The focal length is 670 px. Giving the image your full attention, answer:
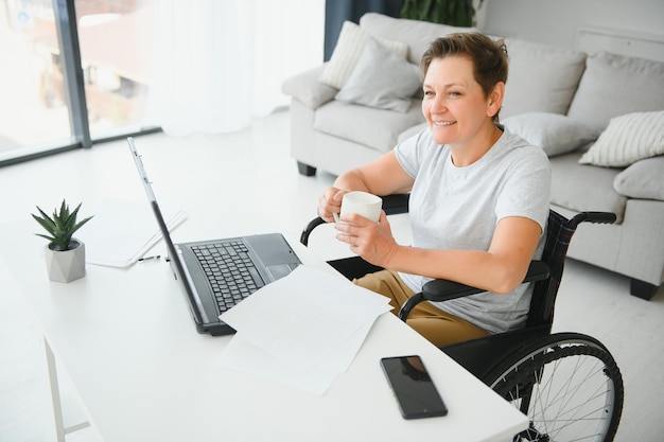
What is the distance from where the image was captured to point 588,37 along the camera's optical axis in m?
5.13

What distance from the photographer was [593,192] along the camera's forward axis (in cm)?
270

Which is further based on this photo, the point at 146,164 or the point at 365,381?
the point at 146,164

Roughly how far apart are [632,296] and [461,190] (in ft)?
4.97

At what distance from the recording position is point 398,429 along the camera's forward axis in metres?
1.03

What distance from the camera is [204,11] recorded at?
13.8 ft

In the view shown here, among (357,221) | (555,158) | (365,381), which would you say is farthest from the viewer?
(555,158)

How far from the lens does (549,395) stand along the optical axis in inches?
83.7

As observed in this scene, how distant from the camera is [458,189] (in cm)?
158

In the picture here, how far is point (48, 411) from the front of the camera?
6.38 feet

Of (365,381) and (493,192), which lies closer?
(365,381)

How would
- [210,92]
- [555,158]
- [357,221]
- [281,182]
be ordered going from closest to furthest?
[357,221] < [555,158] < [281,182] < [210,92]

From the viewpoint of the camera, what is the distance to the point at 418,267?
1.42 metres

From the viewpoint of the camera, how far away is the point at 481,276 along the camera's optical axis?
1.38 metres

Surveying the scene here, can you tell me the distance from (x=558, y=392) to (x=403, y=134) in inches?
60.4

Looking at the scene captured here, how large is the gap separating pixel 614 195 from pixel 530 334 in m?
1.32

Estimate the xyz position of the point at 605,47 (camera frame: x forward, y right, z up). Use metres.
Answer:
(5.06, 2.07, 1.32)

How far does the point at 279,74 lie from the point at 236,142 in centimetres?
90

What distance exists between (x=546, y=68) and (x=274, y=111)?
2337 mm

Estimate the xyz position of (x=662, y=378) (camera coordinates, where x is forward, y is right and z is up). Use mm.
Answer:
(2227, 1102, -527)

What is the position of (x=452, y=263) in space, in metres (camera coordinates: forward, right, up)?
(1.40, 0.25, -0.09)

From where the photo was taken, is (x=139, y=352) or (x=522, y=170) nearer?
(x=139, y=352)

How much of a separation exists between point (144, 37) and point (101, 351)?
3.63 m
